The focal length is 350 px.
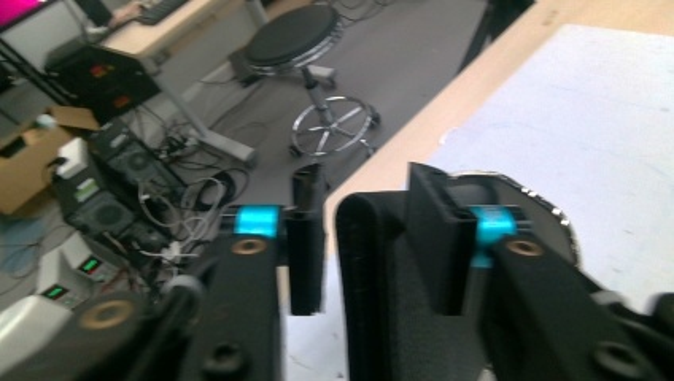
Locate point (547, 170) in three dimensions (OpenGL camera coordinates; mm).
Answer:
(209, 20, -341)

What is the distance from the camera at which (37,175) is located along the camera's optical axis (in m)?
1.843

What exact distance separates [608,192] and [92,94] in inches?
101.60

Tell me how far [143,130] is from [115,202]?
102.2cm

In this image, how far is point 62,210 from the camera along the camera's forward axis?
1.167 m

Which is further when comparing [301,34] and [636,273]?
[301,34]

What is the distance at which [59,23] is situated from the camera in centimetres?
194.2

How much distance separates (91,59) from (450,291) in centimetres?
255.4

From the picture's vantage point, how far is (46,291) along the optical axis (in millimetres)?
1263

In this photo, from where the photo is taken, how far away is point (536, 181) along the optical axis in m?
0.338

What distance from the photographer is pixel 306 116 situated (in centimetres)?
160.2

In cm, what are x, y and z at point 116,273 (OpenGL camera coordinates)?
(-88.8, -33.6, -138.1)

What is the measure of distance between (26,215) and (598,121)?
2.618m

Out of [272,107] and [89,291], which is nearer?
[89,291]

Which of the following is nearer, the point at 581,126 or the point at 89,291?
the point at 581,126

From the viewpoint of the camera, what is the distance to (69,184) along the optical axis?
1.259 metres

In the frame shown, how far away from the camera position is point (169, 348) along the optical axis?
0.194ft
